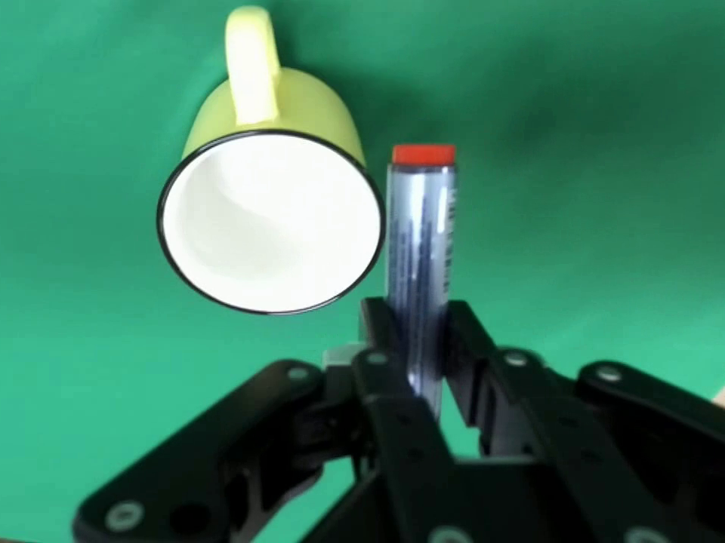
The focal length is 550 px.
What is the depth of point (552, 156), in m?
0.306
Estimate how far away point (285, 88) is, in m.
0.235
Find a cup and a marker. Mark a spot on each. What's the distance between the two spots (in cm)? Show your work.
Cup: at (269, 208), depth ~ 23.4 cm
Marker: at (421, 198), depth ~ 14.6 cm
Offset in the image plane ~ 4.8 cm
Depth offset = 23.4 - 14.6 = 8.8 cm
Total distance = sqrt(offset in the image plane**2 + depth offset**2) = sqrt(4.8**2 + 8.8**2) = 10.0 cm
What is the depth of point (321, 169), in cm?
21.7
